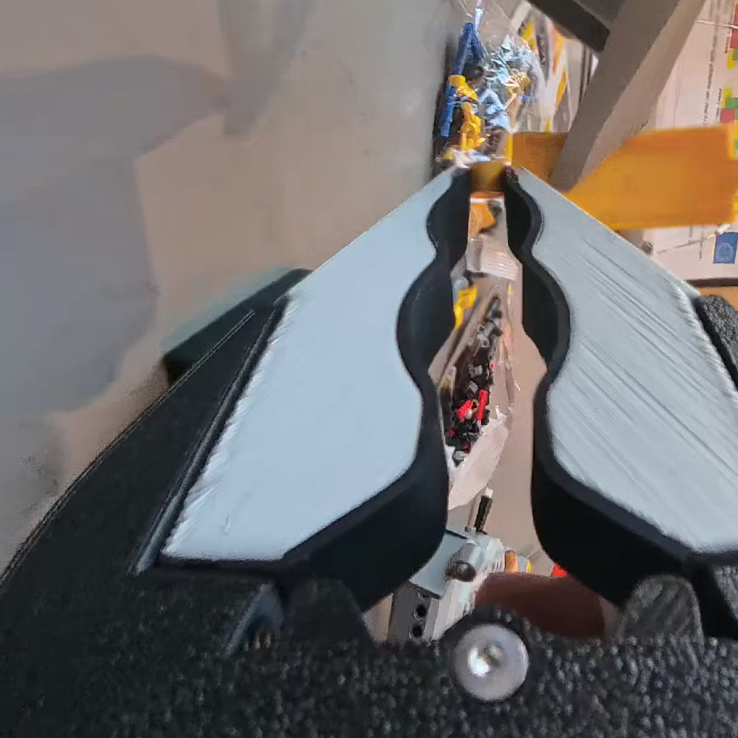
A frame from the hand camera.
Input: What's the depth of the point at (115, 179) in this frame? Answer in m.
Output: Approximately 0.154 m.
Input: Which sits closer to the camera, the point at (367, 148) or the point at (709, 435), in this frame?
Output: The point at (709, 435) is nearer the lens.
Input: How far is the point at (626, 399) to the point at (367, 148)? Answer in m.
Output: Straight line: 0.189 m.
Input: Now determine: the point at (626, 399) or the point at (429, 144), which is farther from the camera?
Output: Looks like the point at (429, 144).
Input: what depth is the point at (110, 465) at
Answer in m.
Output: Depth: 0.082 m.
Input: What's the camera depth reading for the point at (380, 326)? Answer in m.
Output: Somewhere near 0.093 m.
